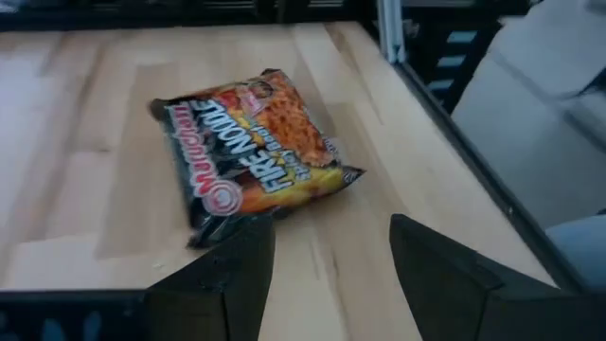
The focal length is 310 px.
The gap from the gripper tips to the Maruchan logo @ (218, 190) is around 4.1 inches.
